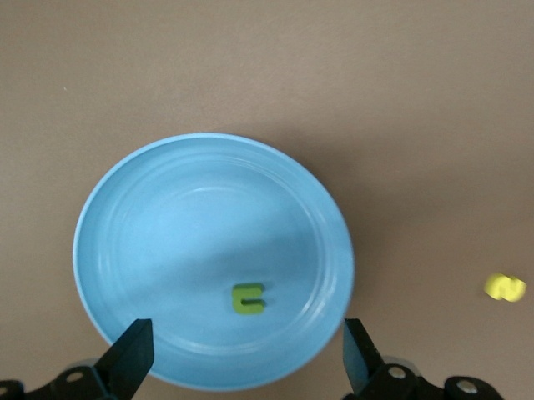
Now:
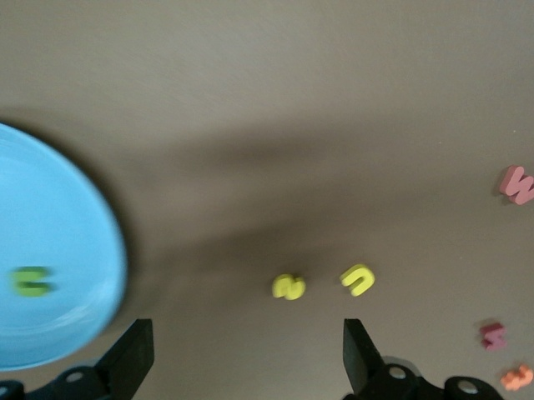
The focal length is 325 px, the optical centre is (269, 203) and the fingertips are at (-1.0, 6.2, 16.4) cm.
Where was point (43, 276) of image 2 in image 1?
[262, 291]
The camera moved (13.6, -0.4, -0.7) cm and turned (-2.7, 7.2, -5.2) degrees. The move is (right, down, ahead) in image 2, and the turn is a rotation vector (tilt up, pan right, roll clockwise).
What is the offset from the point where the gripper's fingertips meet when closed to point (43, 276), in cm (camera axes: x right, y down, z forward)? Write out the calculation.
Match in image 1: (262, 291)
Lens distortion: small
With the camera's turn undone = (262, 291) rotated by (2.7, -7.2, 5.2) degrees = (214, 273)
Shift in x = 214 − 43 = 171 px
Pixels from centre = 214 − 269 = -55 px
Depth = (focal length × move right − pixels from centre × move ahead) / shift = (325 × 13.6 − (-55) × (-0.7)) / 171 = (4420 − 38.5) / 171 = 4381.5 / 171 = 25.6 cm
Right of the camera ≈ -18.0 cm
Down from the camera ≈ 5.8 cm
Offset = (right, down, depth) − fingertips = (-18.0, 5.8, 25.6) − (-1.0, 6.2, 16.4) = (-17.0, -0.4, 9.2) cm
Between the fingers? no
